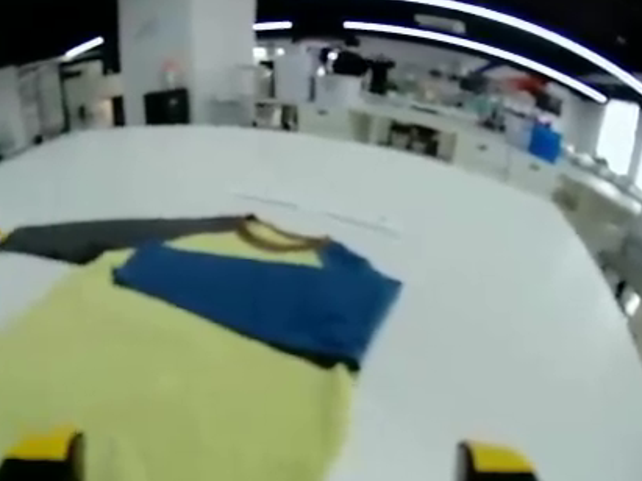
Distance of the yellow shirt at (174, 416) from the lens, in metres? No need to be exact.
0.20 m.
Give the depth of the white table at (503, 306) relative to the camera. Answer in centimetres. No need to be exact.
37 cm.
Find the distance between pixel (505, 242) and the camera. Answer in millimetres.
535 mm.
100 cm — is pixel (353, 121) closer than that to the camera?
No.
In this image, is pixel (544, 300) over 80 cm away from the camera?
No.
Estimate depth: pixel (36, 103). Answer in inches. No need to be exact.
148 in.
